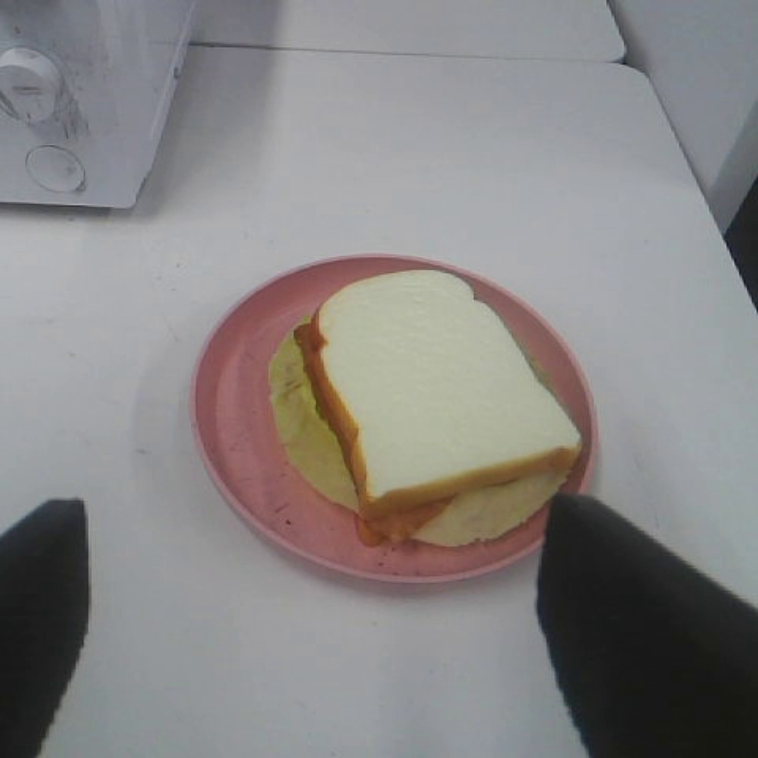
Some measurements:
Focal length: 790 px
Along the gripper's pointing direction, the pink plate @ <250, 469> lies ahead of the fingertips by 0.251m.
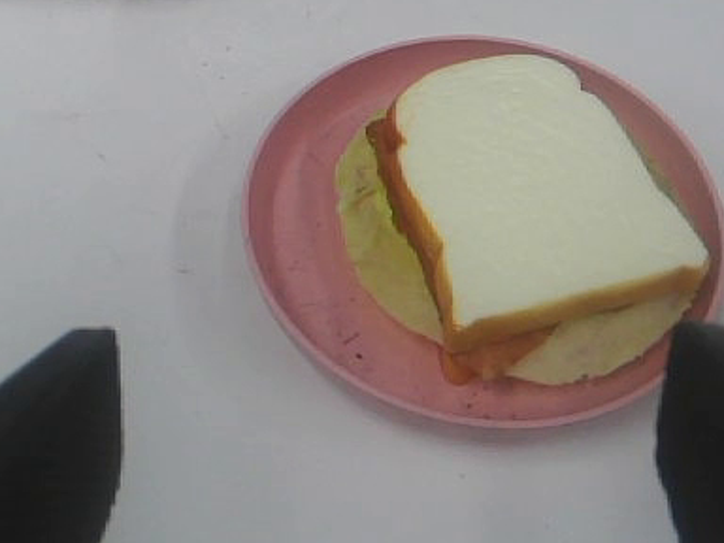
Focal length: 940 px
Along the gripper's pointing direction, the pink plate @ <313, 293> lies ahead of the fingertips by 0.251m.
